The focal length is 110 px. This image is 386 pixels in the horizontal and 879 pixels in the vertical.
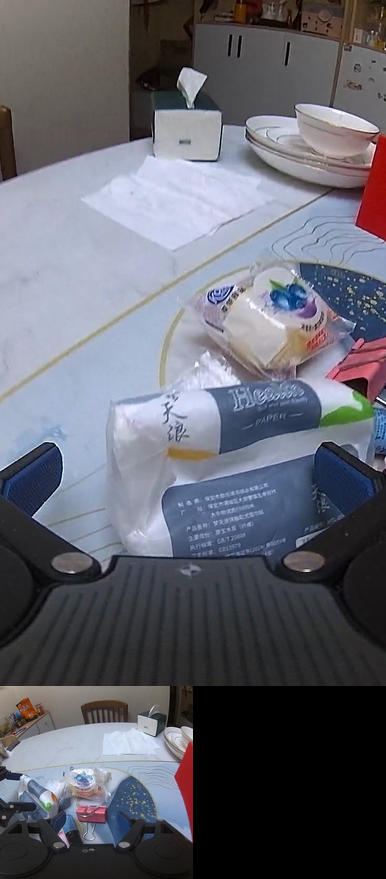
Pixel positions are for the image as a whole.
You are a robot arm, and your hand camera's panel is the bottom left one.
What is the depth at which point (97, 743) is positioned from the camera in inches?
14.27

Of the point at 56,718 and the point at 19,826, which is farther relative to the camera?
the point at 56,718

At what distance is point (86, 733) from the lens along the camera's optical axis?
42.6 cm

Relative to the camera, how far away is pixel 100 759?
12.04 inches

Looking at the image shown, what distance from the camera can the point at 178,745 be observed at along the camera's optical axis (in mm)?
265

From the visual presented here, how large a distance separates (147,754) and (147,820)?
0.662 ft

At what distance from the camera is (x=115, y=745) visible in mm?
337

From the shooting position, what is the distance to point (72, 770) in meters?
0.22

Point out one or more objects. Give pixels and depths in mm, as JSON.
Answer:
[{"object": "tissue box", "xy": [150, 723], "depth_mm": 332}, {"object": "blue label", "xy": [70, 827], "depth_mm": 169}, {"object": "wrapped blueberry cake", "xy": [85, 782], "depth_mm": 207}, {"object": "bowl", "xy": [180, 741], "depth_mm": 279}, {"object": "pink binder clip", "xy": [91, 813], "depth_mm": 180}, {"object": "white-and-grey tissue pack", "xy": [38, 796], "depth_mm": 178}]

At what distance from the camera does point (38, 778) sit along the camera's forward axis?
0.961 ft

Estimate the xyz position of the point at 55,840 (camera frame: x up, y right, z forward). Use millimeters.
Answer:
(-34, -24, 56)

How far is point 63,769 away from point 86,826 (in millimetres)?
176

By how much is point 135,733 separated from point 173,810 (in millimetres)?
311

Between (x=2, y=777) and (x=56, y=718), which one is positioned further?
(x=56, y=718)

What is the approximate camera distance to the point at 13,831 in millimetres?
58

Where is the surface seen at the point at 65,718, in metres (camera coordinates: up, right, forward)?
(0.693, -0.330, 1.024)

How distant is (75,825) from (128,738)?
32.3 centimetres

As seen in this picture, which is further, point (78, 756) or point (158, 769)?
point (78, 756)
